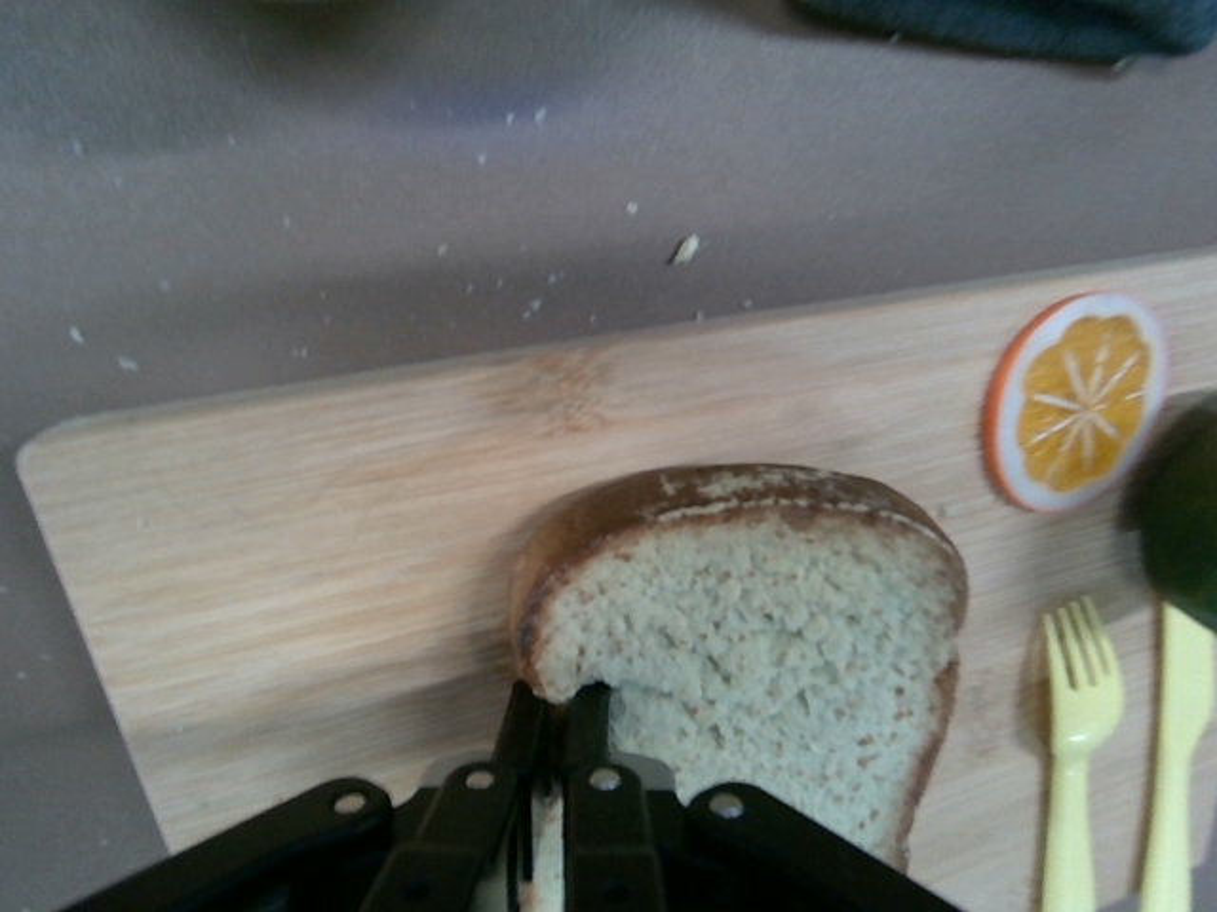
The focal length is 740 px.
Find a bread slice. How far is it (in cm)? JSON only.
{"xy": [767, 612], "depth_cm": 14.9}
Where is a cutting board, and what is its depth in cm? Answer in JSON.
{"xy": [286, 559], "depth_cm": 14.4}
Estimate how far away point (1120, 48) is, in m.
0.175
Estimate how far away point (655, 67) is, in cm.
15.2
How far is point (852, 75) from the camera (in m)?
0.165
